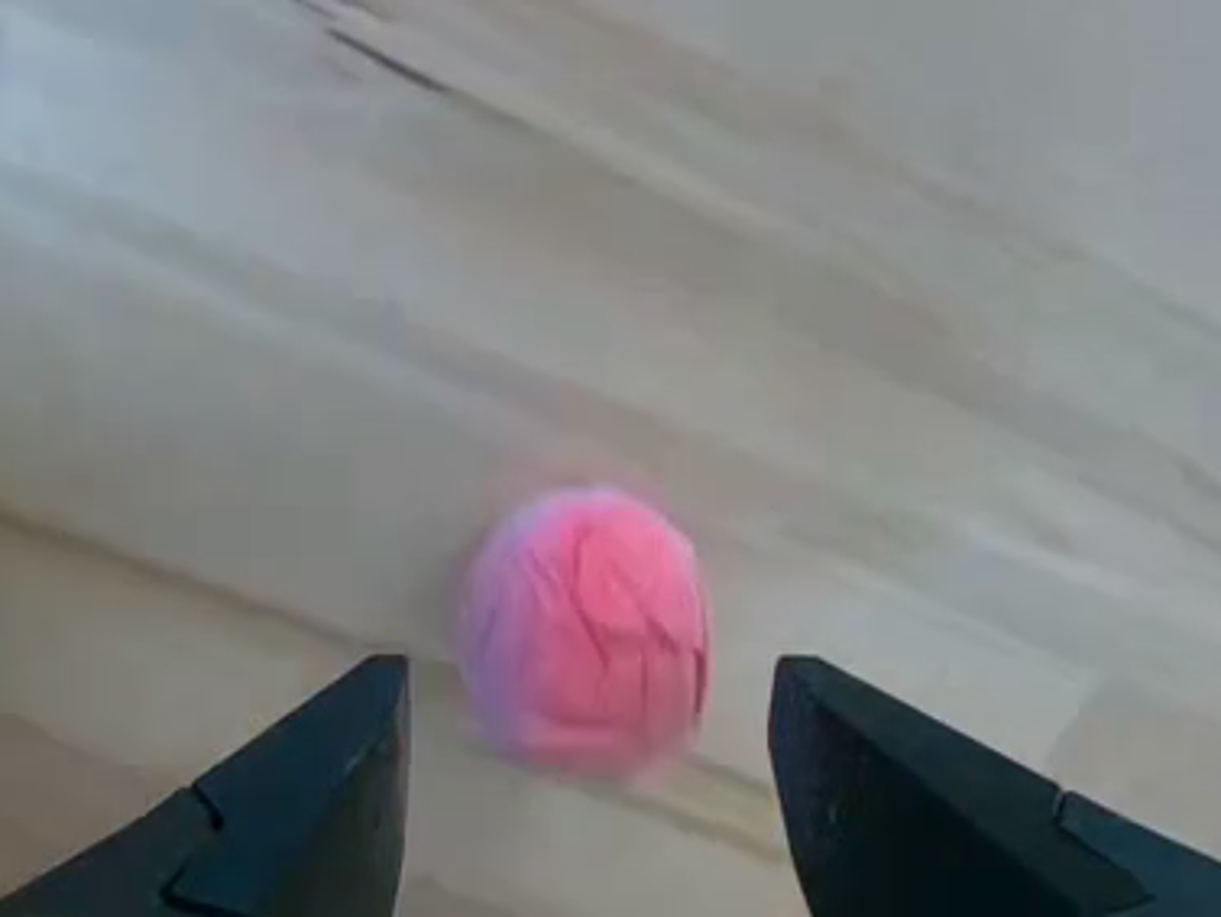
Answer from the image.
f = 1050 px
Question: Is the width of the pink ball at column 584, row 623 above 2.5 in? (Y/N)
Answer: N

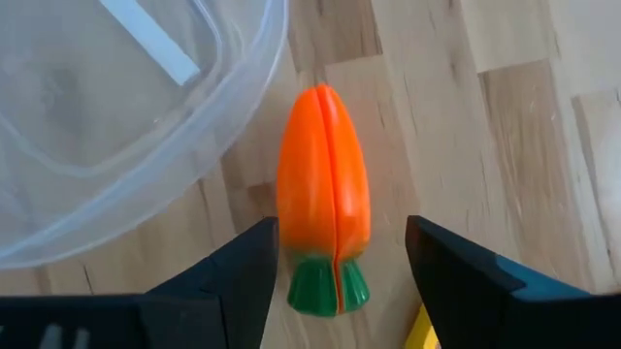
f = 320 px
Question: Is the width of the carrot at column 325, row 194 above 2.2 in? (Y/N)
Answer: N

